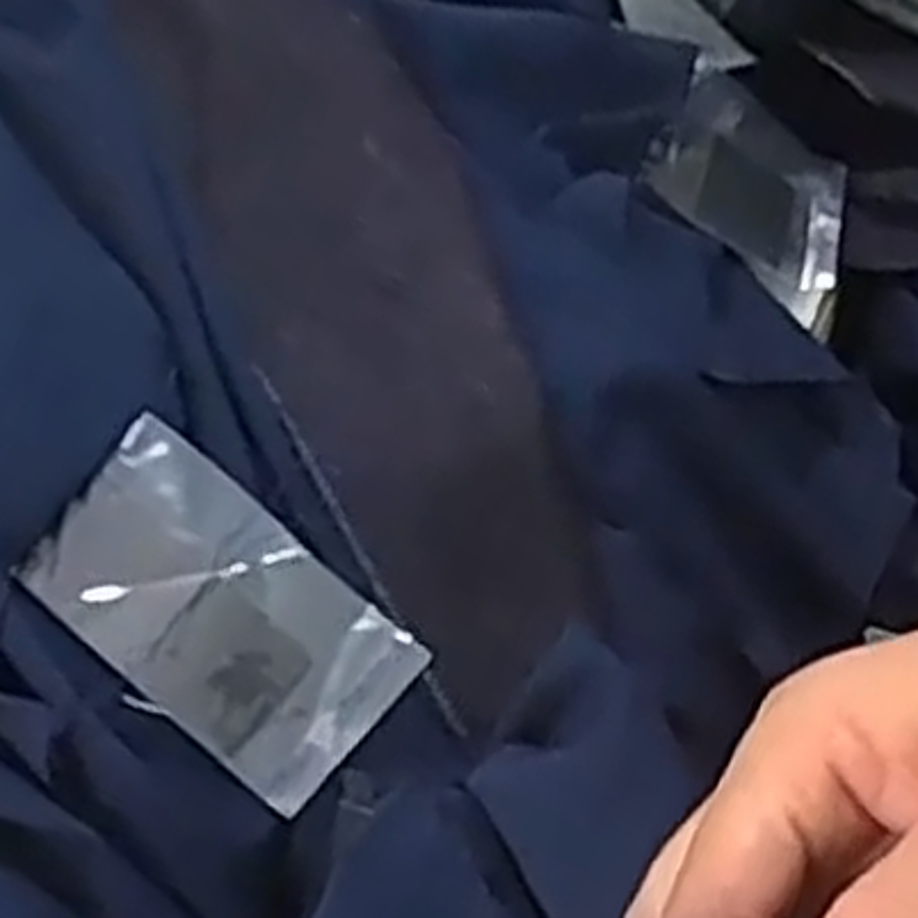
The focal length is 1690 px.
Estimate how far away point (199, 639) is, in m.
0.408
